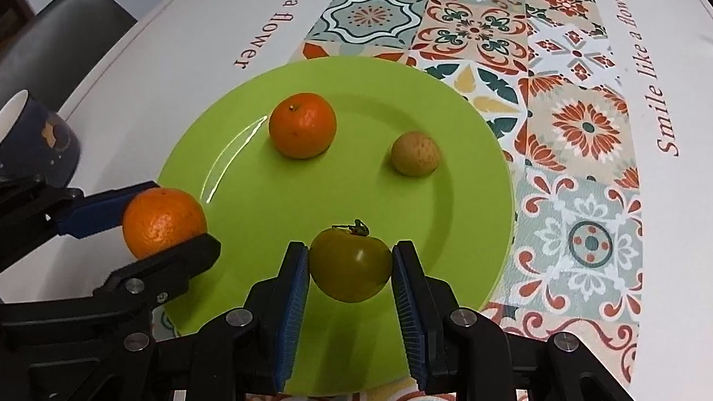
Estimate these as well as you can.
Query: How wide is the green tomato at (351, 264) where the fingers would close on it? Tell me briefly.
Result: Something like 2.9 centimetres.
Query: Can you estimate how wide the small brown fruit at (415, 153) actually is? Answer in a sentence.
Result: I'd estimate 2.8 centimetres.
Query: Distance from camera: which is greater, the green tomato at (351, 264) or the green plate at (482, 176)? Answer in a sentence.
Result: I'd go with the green plate.
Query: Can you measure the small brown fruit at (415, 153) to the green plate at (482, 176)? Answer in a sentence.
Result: It comes to 4.0 centimetres.
